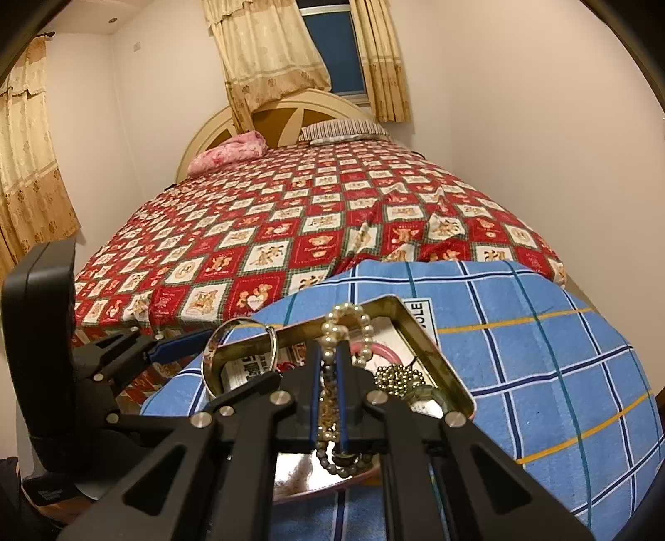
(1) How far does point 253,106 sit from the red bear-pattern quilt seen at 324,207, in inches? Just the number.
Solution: 66.9
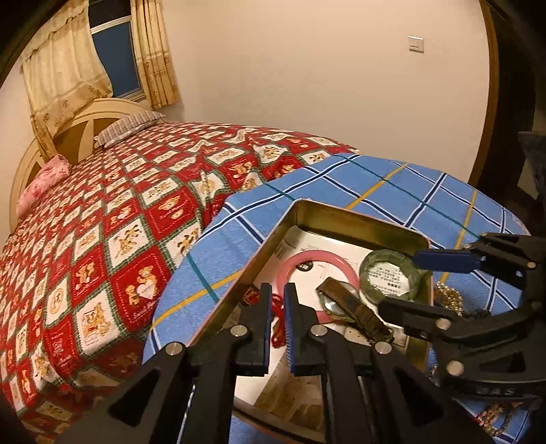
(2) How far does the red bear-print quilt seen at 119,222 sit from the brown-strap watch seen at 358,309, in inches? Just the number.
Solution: 15.6
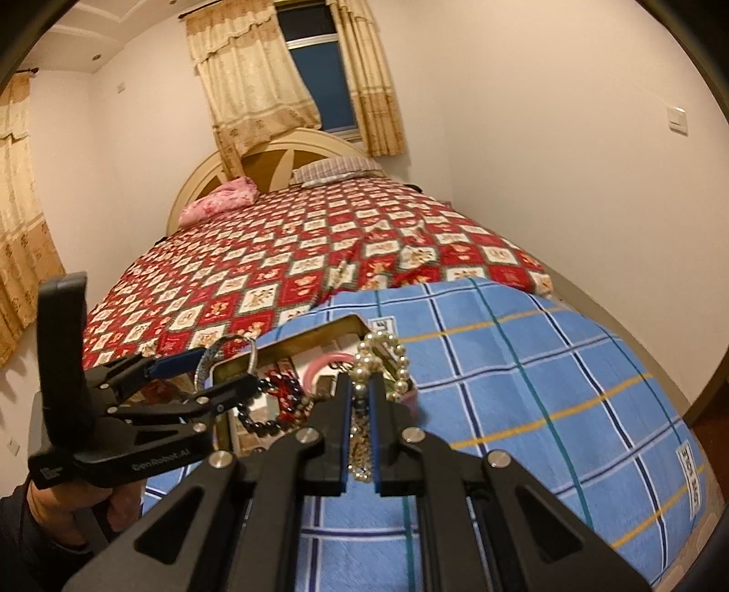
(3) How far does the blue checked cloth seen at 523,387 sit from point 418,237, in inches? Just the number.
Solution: 17.5
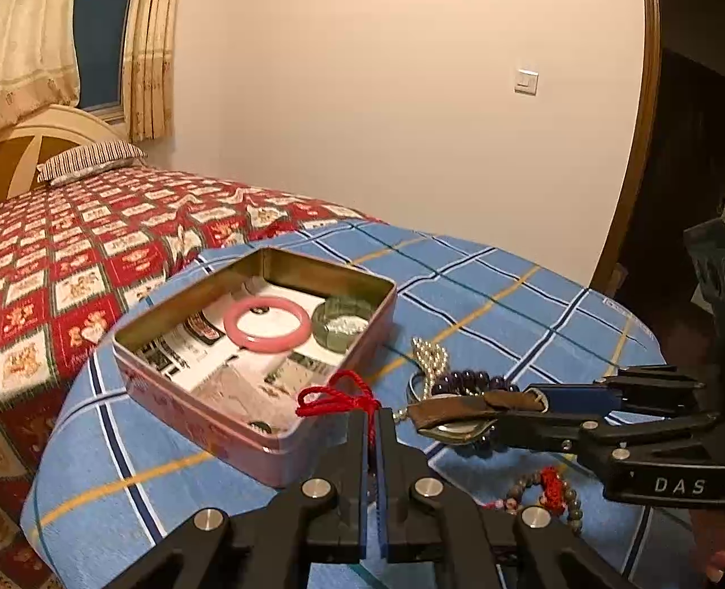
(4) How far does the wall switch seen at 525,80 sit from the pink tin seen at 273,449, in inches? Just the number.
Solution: 55.4
